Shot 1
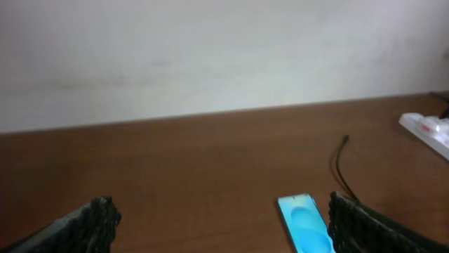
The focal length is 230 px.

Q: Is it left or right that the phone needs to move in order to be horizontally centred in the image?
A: Left
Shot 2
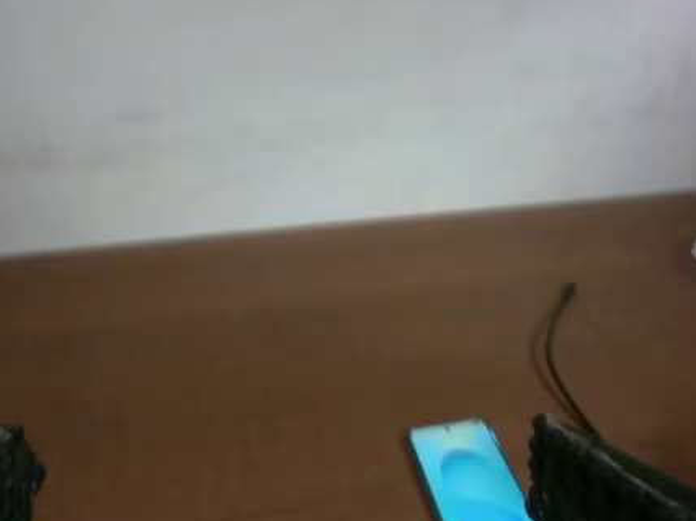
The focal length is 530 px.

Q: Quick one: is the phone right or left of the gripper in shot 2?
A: Right
